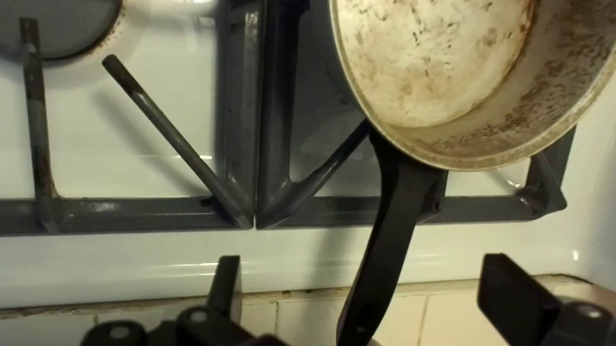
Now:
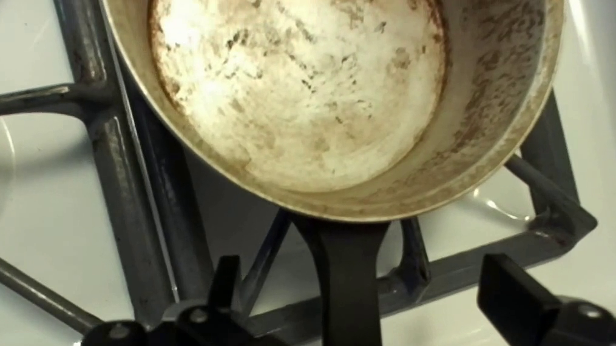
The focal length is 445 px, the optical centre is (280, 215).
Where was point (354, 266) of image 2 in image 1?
[412, 190]
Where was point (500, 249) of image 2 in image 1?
[490, 203]
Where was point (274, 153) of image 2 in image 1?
[371, 84]
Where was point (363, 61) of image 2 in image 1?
[463, 31]
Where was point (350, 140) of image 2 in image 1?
[428, 92]
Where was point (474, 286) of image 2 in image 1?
[461, 223]
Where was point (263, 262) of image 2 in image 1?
[334, 162]
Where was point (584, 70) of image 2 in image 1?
[614, 84]
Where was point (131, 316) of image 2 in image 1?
[211, 169]
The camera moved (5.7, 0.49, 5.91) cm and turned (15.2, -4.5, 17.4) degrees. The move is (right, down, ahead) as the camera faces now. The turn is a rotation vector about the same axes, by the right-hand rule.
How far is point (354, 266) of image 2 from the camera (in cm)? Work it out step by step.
Match in image 1: (412, 190)
Lens distortion: small
Corrected for the turn = (412, 190) rotated by (-15.2, 4.5, -17.4) degrees = (456, 263)
Shift in x = 456 - 354 = 102 px
Pixels from centre = 456 - 280 = 176 px
Depth = (focal length * move right - pixels from centre * move ahead) / shift = (445 * 5.7 - 176 * 5.91) / 102 = (2536.5 - 1040.16) / 102 = 1496.34 / 102 = 14.7 cm
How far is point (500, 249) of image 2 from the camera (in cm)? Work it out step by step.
Match in image 1: (490, 203)
Lens distortion: small
Corrected for the turn = (490, 203) rotated by (-15.2, 4.5, -17.4) degrees = (540, 251)
Shift in x = 540 - 500 = 40 px
Pixels from centre = 540 - 280 = 260 px
Depth = (focal length * move right - pixels from centre * move ahead) / shift = (445 * 5.7 - 260 * 5.91) / 40 = (2536.5 - 1536.6) / 40 = 999.9 / 40 = 25.0 cm
